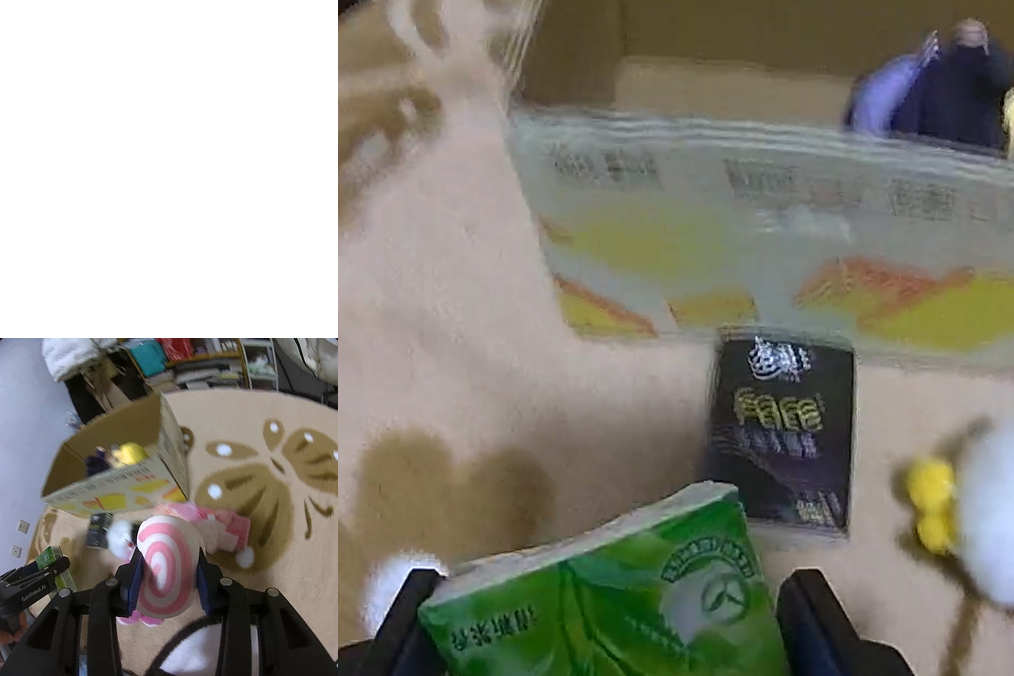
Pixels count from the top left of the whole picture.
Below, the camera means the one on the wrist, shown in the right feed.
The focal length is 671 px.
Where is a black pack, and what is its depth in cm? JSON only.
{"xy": [784, 441], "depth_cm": 20.0}
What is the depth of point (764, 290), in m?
0.191
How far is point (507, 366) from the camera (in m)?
0.239
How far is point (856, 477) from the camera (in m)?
0.213
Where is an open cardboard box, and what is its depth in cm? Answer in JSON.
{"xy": [898, 268], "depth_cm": 16.7}
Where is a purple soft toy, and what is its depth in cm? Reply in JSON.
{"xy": [942, 94], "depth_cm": 15.6}
